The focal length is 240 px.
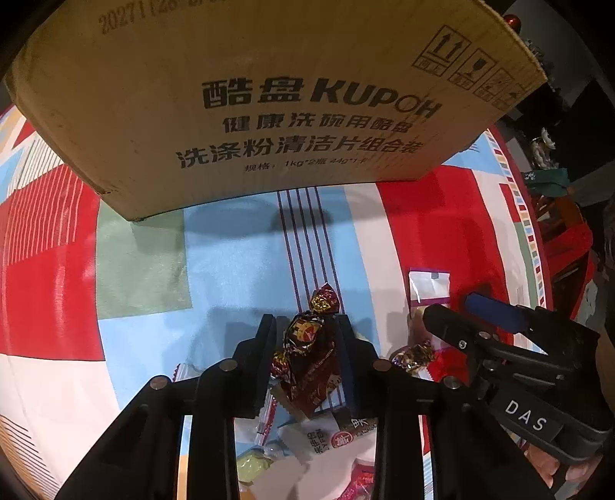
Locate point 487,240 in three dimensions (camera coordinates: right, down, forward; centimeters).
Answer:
(19.7, -2.2, 19.9)

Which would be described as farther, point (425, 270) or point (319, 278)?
point (425, 270)

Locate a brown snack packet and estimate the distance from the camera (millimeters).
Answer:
(318, 380), 117 millimeters

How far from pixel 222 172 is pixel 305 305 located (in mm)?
90

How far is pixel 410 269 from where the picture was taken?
165 millimetres

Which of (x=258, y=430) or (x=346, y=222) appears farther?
(x=346, y=222)

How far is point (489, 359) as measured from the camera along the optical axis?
3.09 inches

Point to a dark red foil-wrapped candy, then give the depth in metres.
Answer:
(305, 334), 0.122 metres

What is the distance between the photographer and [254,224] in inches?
5.72

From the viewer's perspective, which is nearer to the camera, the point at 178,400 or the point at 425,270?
the point at 178,400

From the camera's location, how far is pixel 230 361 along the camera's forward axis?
80 mm

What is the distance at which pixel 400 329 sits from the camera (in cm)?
15.4

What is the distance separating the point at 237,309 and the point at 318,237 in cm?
6.8

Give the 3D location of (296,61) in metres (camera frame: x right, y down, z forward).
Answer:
(-0.002, -0.061, 0.053)

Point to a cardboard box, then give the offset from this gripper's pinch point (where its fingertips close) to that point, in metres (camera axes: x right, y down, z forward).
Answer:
(268, 96), offset (-0.012, -0.092, -0.064)

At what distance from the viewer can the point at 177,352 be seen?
0.388ft

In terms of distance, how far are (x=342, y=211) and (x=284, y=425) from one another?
14.8cm

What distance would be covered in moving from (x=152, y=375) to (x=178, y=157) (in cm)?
12.4

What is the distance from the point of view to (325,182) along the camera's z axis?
15.5 centimetres

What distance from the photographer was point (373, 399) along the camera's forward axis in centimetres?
6.9
